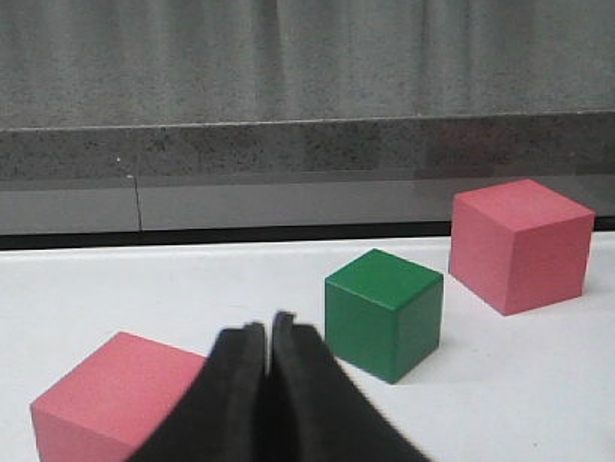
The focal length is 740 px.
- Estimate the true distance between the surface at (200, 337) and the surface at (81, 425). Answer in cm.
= 16.0
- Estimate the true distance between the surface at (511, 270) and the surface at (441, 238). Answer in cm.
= 11.2
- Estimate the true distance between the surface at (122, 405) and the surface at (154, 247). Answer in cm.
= 26.0
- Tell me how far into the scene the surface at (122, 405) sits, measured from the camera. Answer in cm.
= 30.5
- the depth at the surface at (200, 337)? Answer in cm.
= 45.3
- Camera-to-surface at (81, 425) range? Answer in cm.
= 29.5
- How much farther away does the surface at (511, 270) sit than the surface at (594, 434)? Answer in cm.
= 7.8
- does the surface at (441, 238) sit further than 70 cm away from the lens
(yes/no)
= No
